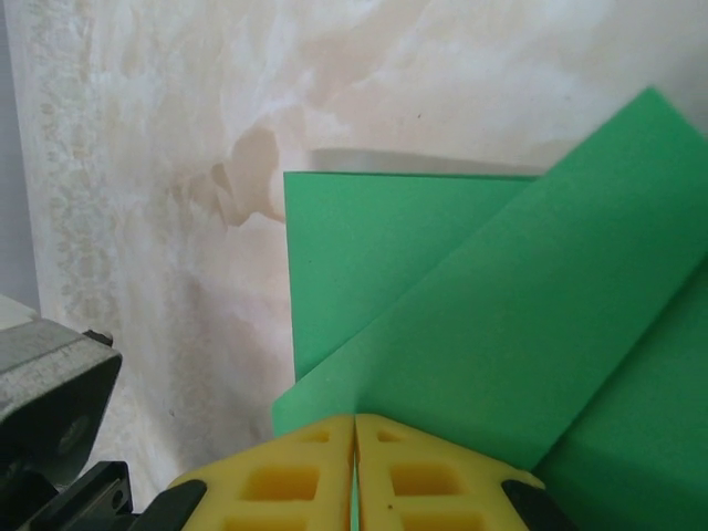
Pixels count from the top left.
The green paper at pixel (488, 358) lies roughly 1.5 inches from the fingertips.
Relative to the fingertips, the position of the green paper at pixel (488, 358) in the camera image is higher.
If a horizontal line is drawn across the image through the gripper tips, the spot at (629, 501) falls below it.
